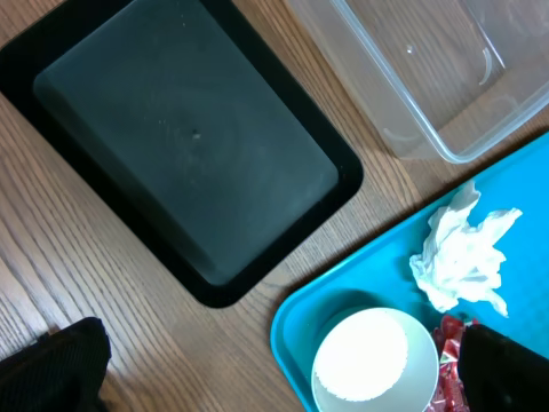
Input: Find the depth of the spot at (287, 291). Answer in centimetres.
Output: Approximately 36 cm.
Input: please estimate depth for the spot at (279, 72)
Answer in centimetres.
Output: That's 35 cm.
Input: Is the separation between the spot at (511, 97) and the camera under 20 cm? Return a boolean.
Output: False
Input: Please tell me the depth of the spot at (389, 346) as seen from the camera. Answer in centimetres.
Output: It's about 37 cm away.
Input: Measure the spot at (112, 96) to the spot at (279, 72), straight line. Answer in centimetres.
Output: About 15 cm, straight-line.
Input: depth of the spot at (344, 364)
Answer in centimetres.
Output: Its depth is about 36 cm.
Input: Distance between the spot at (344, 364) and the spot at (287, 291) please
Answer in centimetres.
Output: Around 9 cm.
